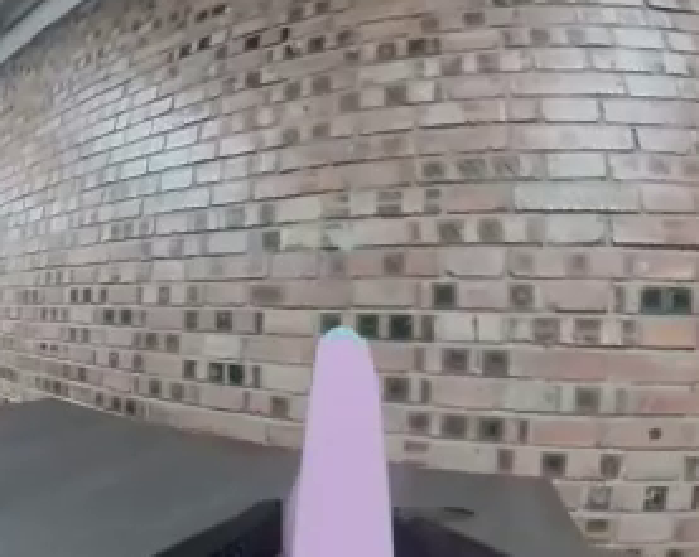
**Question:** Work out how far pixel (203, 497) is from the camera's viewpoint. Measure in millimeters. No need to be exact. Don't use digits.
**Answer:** four hundred fifty-six millimetres

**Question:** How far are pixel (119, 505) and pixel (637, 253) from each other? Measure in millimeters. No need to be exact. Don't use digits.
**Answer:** nine hundred twenty-five millimetres

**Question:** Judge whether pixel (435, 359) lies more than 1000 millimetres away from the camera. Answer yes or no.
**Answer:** no

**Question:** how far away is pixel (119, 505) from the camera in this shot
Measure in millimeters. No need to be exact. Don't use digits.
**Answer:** three hundred ninety-eight millimetres

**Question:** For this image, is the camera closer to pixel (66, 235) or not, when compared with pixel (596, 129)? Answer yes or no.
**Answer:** no

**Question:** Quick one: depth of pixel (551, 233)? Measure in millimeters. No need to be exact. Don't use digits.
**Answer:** six hundred sixty-seven millimetres

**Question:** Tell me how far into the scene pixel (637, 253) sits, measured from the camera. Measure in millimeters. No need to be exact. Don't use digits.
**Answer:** six hundred fourteen millimetres

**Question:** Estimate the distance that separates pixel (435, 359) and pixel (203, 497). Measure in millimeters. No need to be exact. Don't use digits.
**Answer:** four hundred sixty-eight millimetres

